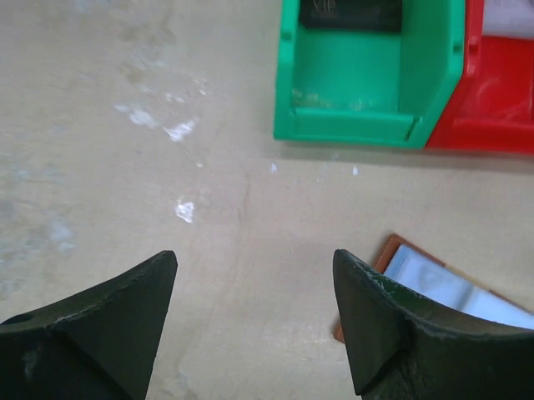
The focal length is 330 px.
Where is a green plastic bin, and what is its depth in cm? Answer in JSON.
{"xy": [353, 87], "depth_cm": 28.4}
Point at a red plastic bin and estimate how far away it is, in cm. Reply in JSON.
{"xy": [485, 87], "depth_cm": 28.3}
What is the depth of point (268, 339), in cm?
27.9
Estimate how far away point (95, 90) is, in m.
0.280
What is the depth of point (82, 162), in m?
0.278
